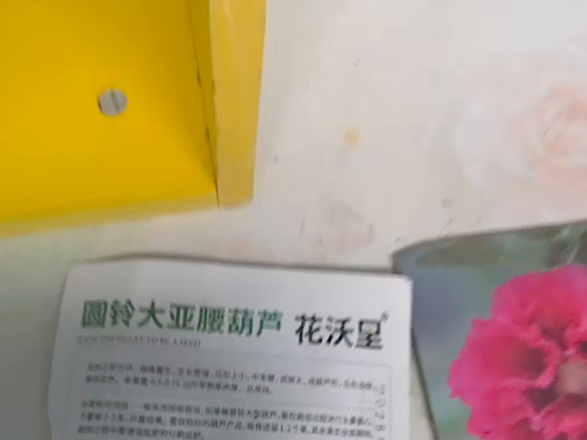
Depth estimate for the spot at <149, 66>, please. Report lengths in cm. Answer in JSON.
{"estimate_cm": 20.8}

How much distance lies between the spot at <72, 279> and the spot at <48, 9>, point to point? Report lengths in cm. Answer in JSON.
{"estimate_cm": 9.0}

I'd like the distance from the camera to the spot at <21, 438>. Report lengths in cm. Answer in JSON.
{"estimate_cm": 17.0}

